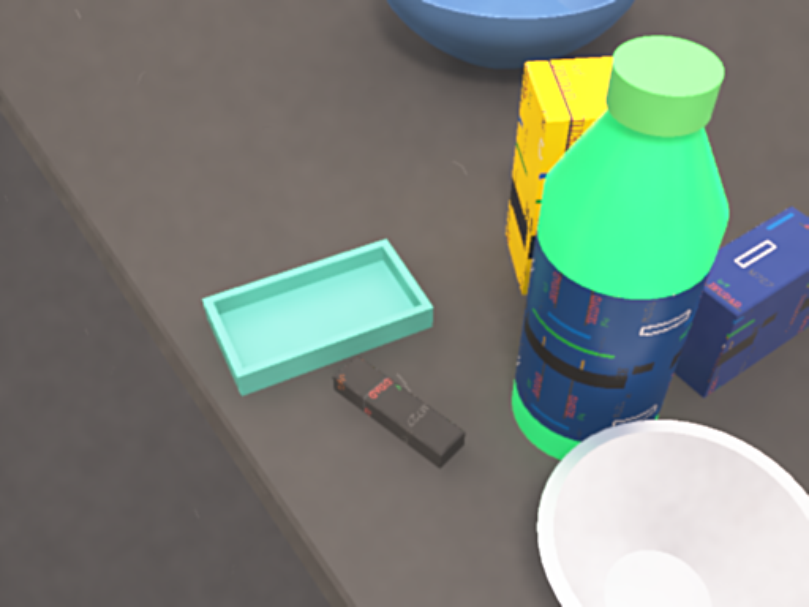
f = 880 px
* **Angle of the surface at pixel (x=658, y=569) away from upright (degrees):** 90
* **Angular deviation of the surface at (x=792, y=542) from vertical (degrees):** 25
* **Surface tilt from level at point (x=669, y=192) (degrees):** 63
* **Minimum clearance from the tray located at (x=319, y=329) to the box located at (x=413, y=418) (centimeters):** 0.8
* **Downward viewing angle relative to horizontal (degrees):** 47
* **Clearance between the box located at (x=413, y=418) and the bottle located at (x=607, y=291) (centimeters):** 2.4
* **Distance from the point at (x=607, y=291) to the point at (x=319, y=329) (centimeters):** 14.9
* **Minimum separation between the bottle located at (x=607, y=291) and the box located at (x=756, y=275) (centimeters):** 1.3
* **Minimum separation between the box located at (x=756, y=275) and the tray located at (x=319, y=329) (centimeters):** 9.5
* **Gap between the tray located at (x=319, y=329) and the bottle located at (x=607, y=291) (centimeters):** 4.5
